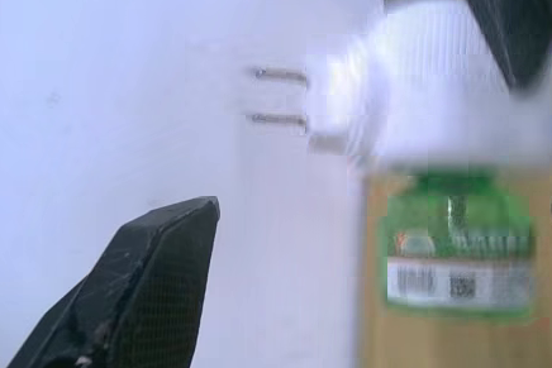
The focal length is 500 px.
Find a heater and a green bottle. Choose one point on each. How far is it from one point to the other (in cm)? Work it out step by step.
Heater: pixel (474, 82), depth ≈ 10.5 cm
Green bottle: pixel (458, 258), depth ≈ 10.8 cm
Offset in the image plane ≈ 3.8 cm
Depth offset = 10.8 − 10.5 = 0.3 cm
Straight-line distance = √(offset in the image plane² + depth offset²) = √(3.8² + 0.3²) = 3.8 cm
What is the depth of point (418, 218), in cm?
11.1
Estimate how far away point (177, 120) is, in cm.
30.9
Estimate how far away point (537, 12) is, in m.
0.098
